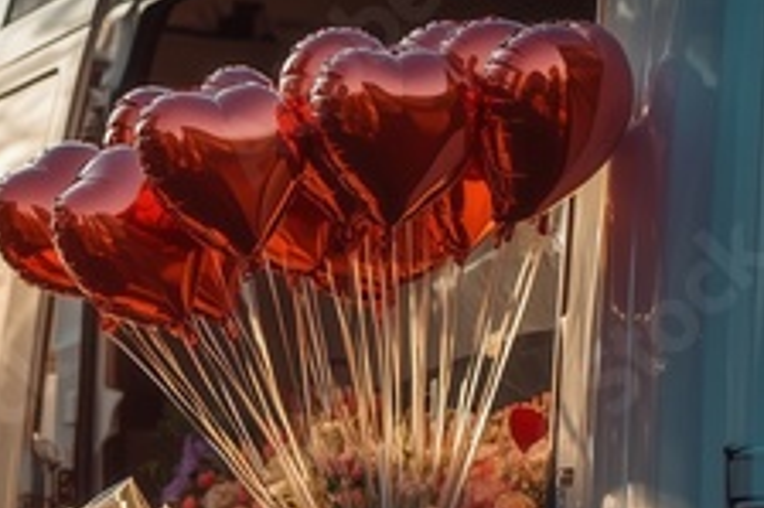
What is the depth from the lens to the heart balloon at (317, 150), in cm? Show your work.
Edge pixels: (351, 26), (344, 239)
Physical span parallel to the image plane: about 33.4 cm
Span in pixels = sqrt((351 - 344)^2 + (239 - 26)^2) = 213 px
Focal length: about 3360 px
Depth = focal length * physical span / span in pixels = 3360 * 33.4 / 213 = 526.9 cm
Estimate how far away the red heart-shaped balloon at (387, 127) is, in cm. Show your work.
Edge pixels: (385, 47), (386, 229)
Physical span parallel to the image plane: about 27.7 cm
Span in pixels = sqrt((386 - 385)^2 + (229 - 47)^2) = 182 px
Depth = focal length * physical span / span in pixels = 3360 * 27.7 / 182 = 511.4 cm
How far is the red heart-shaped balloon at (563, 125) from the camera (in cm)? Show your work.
Edge pixels: (539, 23), (538, 216)
Physical span parallel to the image plane: about 28.0 cm
Span in pixels = sqrt((539 - 538)^2 + (216 - 23)^2) = 193 px
Depth = focal length * physical span / span in pixels = 3360 * 28.0 / 193 = 487.5 cm
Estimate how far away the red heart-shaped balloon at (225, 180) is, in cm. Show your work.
Edge pixels: (243, 82), (243, 257)
Physical span parallel to the image plane: about 27.8 cm
Span in pixels = 257 - 82 = 175 px
Depth = focal length * physical span / span in pixels = 3360 * 27.8 / 175 = 533.8 cm
